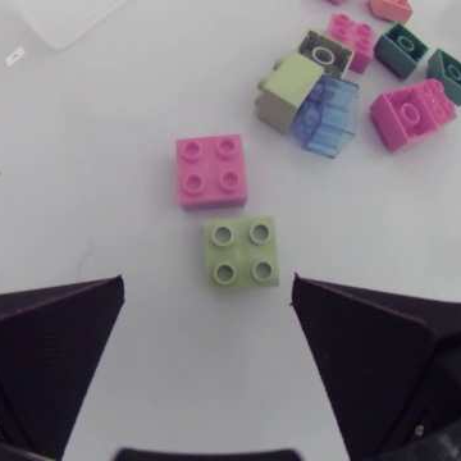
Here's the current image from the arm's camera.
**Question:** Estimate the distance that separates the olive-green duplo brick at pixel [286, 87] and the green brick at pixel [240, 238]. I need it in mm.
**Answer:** Approximately 74 mm.

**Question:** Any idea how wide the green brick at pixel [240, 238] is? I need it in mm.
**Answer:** 31 mm wide.

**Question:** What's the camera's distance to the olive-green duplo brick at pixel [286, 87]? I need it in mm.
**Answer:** I'd say 125 mm.

